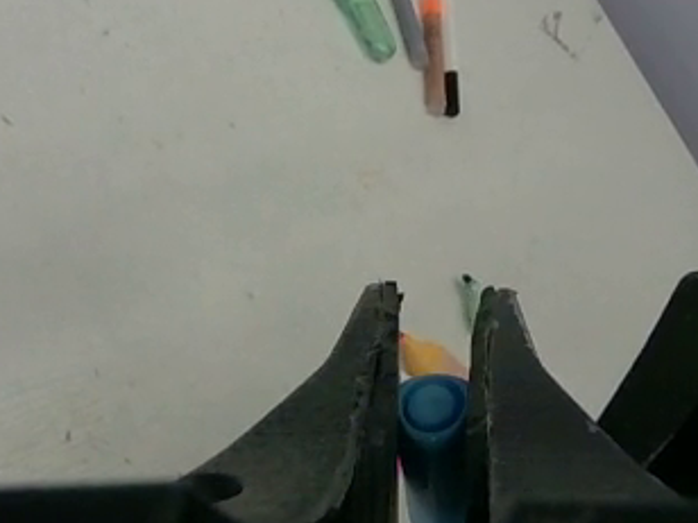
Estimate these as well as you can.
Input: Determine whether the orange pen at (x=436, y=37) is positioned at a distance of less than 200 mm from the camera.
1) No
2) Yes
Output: 1)
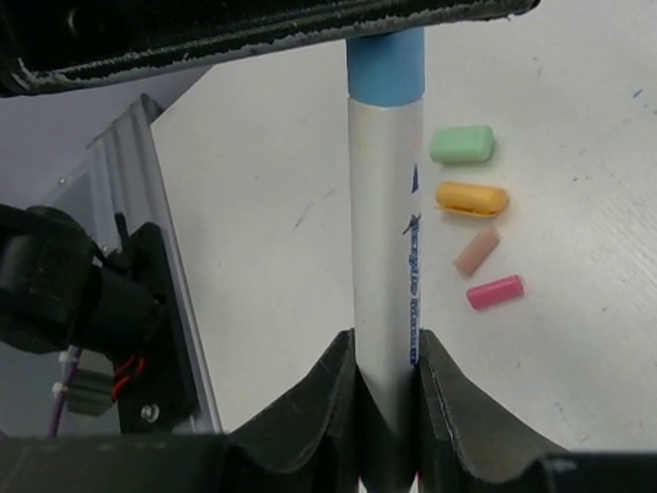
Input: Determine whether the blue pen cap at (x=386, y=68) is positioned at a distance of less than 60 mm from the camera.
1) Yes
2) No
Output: 2)
